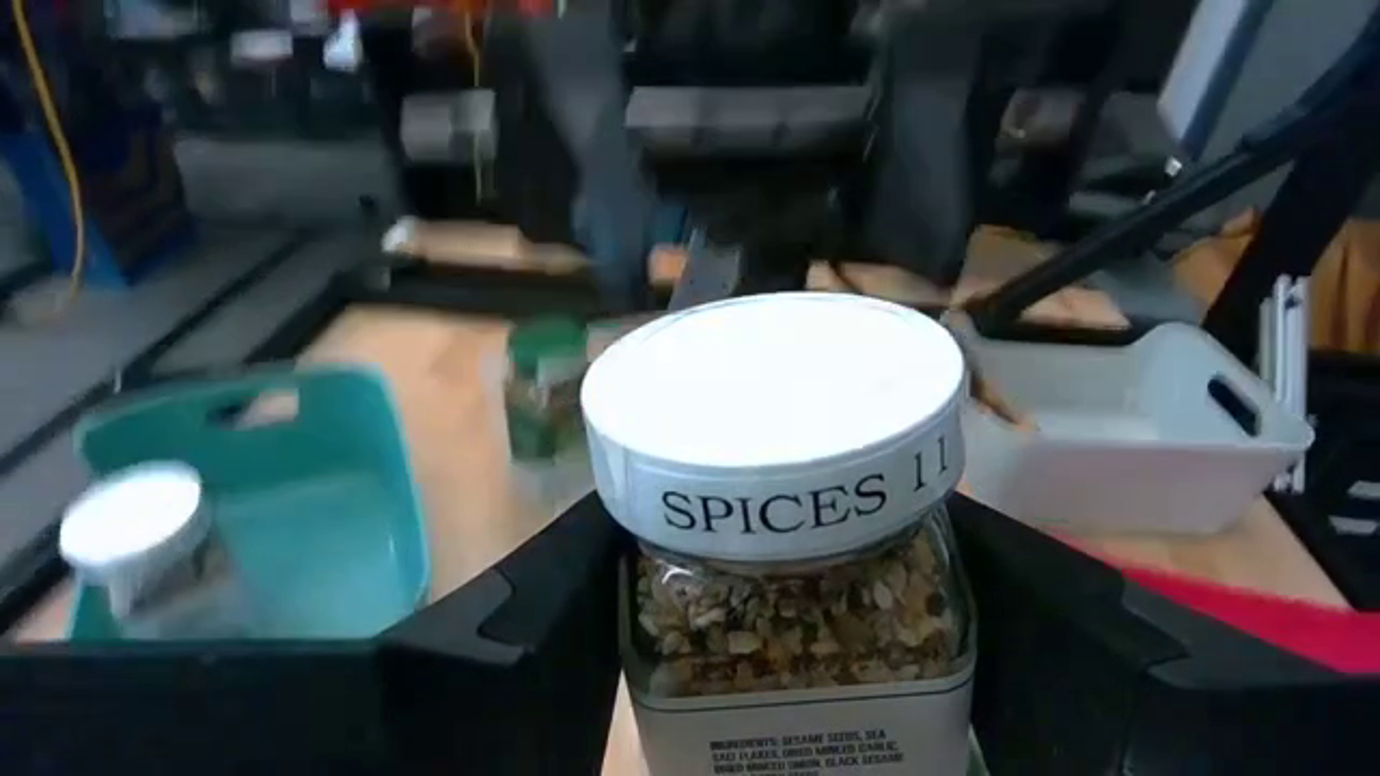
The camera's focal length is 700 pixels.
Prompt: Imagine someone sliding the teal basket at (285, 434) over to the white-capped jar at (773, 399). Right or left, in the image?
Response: Right

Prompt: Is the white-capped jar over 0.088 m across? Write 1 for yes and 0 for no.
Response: 0

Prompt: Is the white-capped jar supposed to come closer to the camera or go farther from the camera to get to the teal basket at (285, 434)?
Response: Farther

